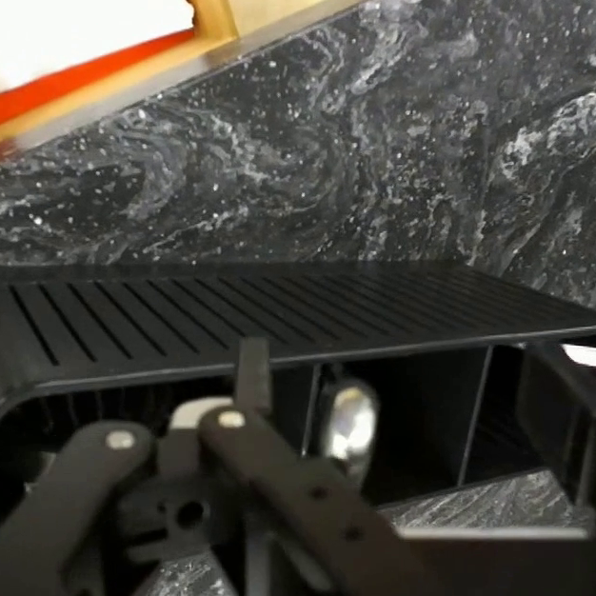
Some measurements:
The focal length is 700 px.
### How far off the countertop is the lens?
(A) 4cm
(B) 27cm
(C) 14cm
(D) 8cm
B

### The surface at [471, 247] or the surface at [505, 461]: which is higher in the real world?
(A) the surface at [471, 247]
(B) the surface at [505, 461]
B

